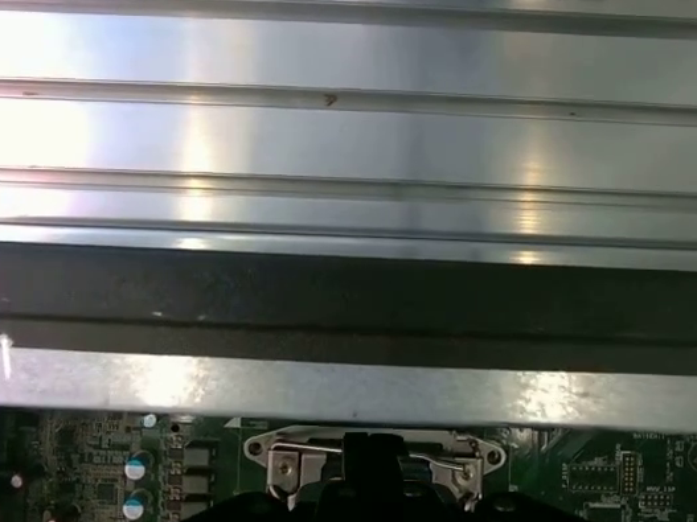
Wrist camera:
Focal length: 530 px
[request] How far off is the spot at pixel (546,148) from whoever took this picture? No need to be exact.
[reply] 24 cm
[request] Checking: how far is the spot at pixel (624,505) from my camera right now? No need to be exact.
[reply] 21 cm
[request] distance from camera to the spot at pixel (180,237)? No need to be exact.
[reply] 24 cm
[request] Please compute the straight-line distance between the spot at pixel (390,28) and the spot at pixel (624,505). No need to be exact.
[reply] 23 cm
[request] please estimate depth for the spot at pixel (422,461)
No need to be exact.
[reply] 20 cm
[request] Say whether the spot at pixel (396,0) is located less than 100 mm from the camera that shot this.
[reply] no
